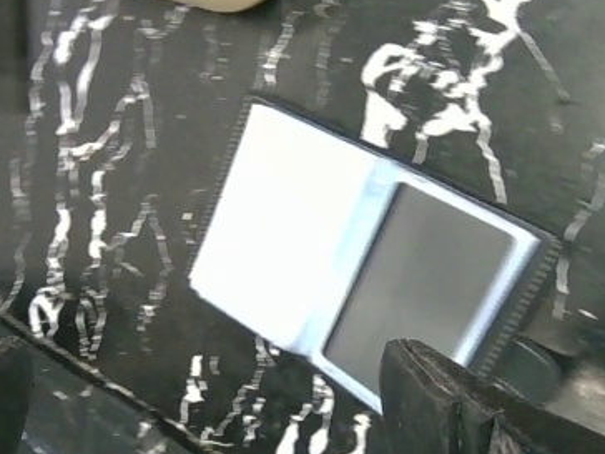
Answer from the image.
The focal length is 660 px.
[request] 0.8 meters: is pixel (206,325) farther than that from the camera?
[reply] No
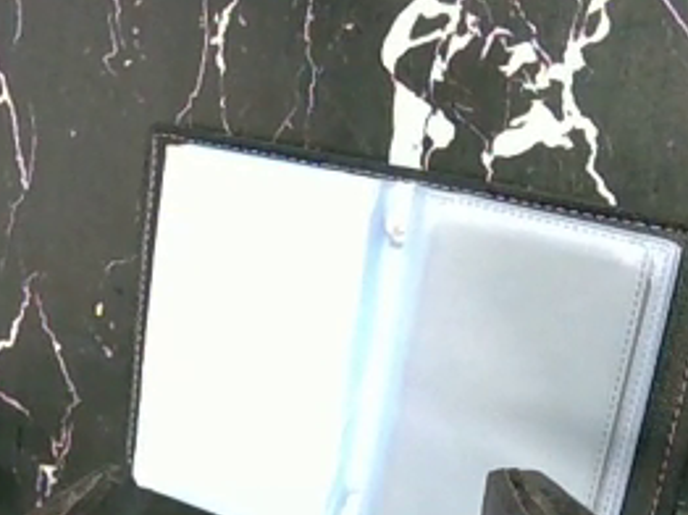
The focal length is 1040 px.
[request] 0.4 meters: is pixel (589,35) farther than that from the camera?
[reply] No
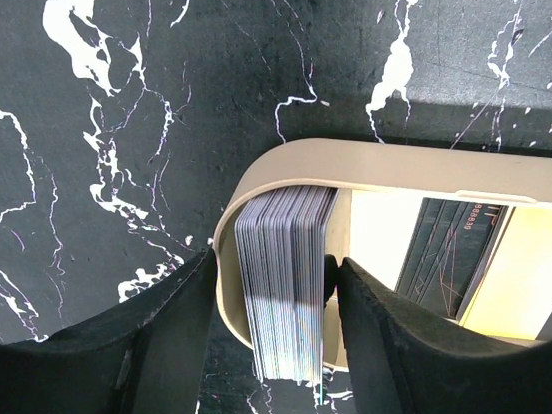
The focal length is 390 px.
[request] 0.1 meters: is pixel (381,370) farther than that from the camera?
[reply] No
